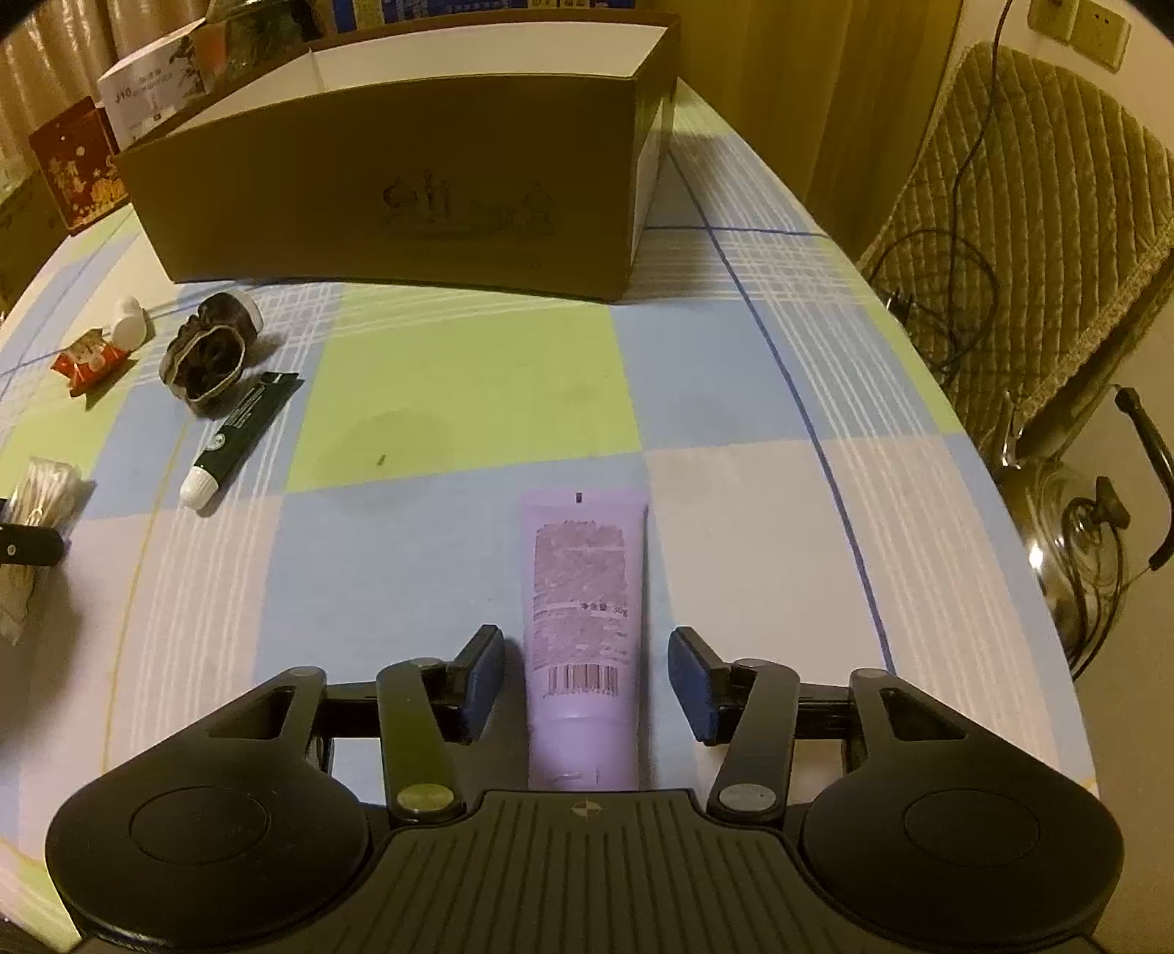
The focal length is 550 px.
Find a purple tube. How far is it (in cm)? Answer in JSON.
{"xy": [583, 616], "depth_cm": 14.1}
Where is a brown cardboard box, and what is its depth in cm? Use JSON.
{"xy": [410, 169], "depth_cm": 20.9}
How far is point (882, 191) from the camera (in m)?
0.725
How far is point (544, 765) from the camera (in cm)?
12.0
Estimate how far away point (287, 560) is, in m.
0.186
